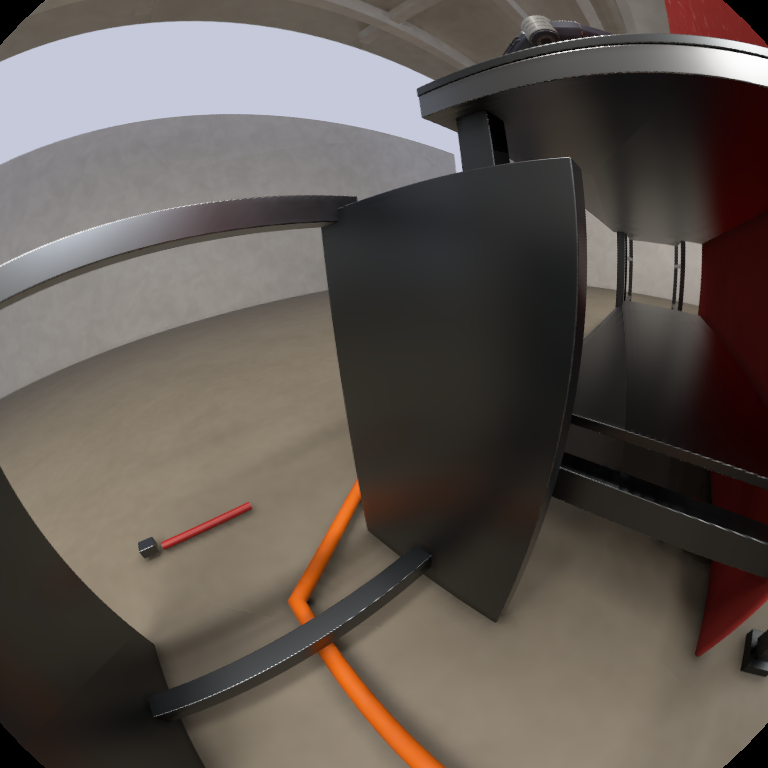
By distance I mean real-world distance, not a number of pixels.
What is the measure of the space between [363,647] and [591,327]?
2.717 meters

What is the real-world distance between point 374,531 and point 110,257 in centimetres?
67.7

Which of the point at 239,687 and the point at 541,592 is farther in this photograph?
the point at 541,592

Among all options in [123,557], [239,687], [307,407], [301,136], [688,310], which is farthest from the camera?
[301,136]

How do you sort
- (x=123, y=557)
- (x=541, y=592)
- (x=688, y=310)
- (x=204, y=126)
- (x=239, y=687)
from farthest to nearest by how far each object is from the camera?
(x=204, y=126) > (x=688, y=310) > (x=123, y=557) > (x=541, y=592) > (x=239, y=687)

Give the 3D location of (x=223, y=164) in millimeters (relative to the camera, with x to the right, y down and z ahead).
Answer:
(-3354, -4587, 4692)

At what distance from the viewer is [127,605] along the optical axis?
39.8 centimetres

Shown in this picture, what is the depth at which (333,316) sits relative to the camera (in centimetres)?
47.0

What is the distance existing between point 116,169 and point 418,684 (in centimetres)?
747.6

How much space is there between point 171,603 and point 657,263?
7568mm

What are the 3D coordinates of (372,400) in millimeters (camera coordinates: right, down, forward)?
(-17, 25, 463)

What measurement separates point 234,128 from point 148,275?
3.677 m

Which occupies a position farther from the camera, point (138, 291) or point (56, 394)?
point (138, 291)

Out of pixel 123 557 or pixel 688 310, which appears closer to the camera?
pixel 123 557

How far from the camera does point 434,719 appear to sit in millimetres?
259

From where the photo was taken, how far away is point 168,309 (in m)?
4.914

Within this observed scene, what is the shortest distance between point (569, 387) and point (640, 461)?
32.75 inches

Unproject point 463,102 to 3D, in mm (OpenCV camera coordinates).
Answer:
(100, -355, 266)

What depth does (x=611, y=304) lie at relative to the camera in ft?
10.845

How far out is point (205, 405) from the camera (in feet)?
4.648

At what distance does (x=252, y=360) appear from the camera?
6.858ft

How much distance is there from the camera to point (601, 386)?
483 mm

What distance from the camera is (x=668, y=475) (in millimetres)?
616
